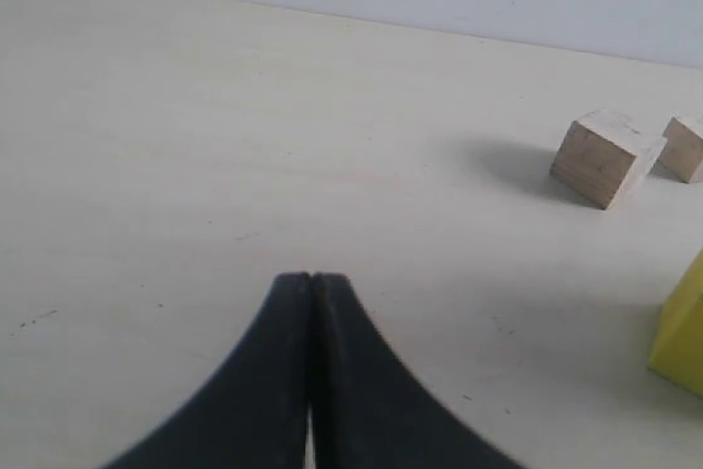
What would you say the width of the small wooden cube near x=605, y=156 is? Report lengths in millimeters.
roughly 63 millimeters
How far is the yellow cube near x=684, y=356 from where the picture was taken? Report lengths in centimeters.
roughly 32.9 centimeters
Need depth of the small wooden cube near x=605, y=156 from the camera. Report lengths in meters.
roughly 0.445 meters
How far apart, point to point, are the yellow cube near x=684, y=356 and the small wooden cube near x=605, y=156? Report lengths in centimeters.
roughly 15.6 centimeters
